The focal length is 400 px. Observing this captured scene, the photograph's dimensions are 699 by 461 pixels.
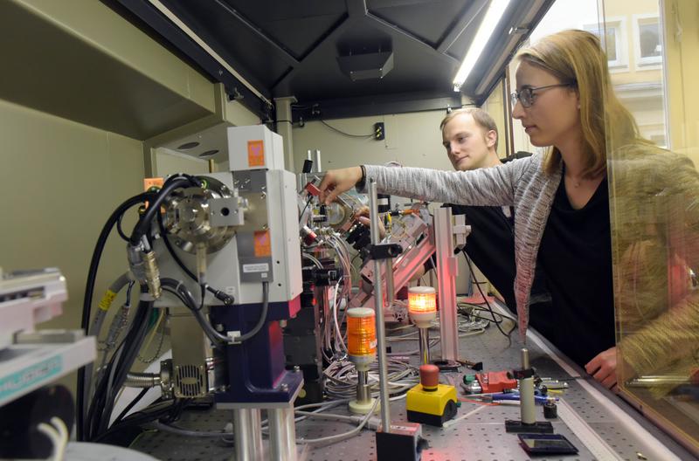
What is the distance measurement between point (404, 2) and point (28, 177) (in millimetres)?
1663

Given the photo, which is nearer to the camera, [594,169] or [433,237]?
[594,169]

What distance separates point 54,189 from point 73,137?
0.72 ft

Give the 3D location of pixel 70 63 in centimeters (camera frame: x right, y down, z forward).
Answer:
(-79, -47, 113)

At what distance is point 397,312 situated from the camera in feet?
5.83

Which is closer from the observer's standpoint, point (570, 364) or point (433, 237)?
point (570, 364)

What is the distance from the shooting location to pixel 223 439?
2.98ft

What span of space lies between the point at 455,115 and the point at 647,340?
4.53ft

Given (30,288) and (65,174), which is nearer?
(30,288)

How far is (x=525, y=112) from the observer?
114 centimetres

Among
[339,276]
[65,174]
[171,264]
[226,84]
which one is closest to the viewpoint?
[171,264]

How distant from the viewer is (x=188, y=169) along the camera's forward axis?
7.12ft

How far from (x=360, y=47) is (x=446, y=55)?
543 mm

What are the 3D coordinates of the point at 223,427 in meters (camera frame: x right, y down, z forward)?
(-0.31, 0.48, 0.98)

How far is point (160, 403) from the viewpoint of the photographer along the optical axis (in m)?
1.11

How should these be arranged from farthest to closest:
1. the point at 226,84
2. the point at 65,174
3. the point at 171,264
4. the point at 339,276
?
the point at 226,84 → the point at 65,174 → the point at 339,276 → the point at 171,264

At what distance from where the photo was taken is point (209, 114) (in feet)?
6.47

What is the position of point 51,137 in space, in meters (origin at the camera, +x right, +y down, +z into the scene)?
(-0.96, -0.30, 1.28)

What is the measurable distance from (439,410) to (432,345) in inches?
24.6

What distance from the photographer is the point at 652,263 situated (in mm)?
802

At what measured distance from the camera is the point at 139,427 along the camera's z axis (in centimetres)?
98

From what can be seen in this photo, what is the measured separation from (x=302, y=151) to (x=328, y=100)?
0.45m

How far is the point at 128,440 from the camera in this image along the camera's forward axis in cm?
93
